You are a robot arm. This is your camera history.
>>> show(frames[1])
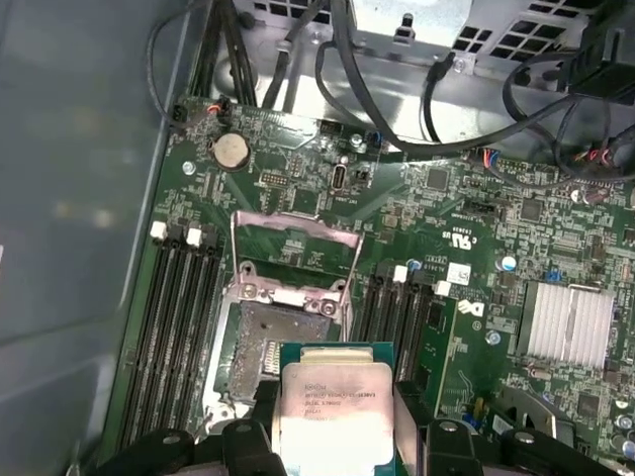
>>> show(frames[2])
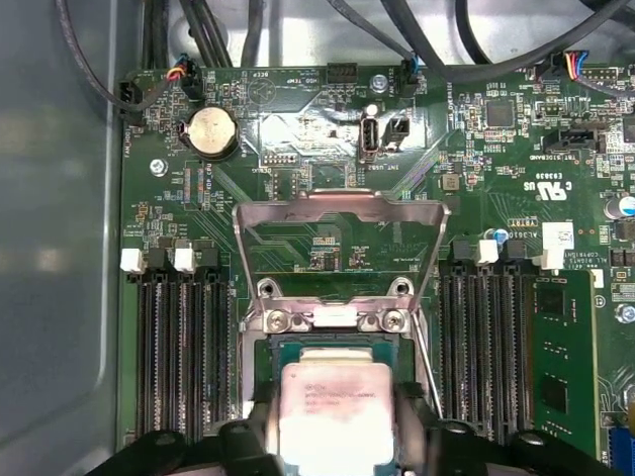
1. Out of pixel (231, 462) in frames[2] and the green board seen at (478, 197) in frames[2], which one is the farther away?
green board seen at (478, 197) in frames[2]
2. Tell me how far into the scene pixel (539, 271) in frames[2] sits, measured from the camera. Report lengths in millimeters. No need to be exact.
152
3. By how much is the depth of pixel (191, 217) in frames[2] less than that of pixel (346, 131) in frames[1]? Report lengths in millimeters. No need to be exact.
72
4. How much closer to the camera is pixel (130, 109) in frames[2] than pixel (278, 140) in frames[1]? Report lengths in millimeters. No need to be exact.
84
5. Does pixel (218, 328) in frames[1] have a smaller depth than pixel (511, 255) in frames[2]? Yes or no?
no
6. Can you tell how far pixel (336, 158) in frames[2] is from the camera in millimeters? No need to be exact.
171
